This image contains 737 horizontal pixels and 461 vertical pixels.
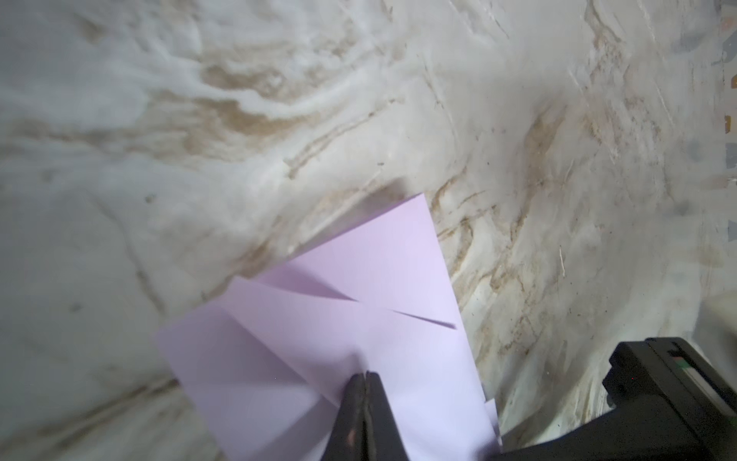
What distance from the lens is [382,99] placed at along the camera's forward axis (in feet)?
0.334

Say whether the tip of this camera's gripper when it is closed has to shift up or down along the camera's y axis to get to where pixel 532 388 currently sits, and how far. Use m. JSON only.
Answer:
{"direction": "down", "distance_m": 0.029}

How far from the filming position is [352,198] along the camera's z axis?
9.6 centimetres

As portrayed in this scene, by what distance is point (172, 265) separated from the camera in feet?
0.232

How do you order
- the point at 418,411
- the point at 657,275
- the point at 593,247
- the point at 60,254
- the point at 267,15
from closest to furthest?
the point at 60,254, the point at 267,15, the point at 418,411, the point at 593,247, the point at 657,275

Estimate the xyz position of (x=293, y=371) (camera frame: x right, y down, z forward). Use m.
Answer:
(-0.023, 0.039, 0.084)

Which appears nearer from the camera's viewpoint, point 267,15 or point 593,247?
point 267,15

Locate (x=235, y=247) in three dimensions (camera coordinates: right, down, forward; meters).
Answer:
(-0.038, 0.002, 0.078)

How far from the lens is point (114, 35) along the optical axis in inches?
2.55

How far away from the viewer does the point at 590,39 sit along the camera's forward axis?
18.1 centimetres

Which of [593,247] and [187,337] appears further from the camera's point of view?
[593,247]

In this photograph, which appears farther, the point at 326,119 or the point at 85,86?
the point at 326,119

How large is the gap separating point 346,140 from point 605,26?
0.237 meters

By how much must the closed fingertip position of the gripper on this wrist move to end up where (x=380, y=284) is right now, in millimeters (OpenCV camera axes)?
(7, -36, 5)

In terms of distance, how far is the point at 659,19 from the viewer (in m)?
0.243

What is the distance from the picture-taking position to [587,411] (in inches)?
7.27

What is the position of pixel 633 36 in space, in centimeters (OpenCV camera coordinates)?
(22.3, -16.0, 21.5)

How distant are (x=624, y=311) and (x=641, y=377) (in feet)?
0.407

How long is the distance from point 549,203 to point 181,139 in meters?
0.186

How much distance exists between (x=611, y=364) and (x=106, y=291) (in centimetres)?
22.0

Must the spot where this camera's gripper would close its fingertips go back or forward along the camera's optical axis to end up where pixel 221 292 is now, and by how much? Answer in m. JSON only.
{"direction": "back", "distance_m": 0.018}

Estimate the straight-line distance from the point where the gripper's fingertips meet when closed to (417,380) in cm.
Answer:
2.8

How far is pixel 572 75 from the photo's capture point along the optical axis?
170mm

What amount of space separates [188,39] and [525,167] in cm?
16.0

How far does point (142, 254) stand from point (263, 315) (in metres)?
0.035

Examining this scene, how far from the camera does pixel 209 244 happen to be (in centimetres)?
7.5

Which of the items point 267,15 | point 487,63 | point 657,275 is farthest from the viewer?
point 657,275
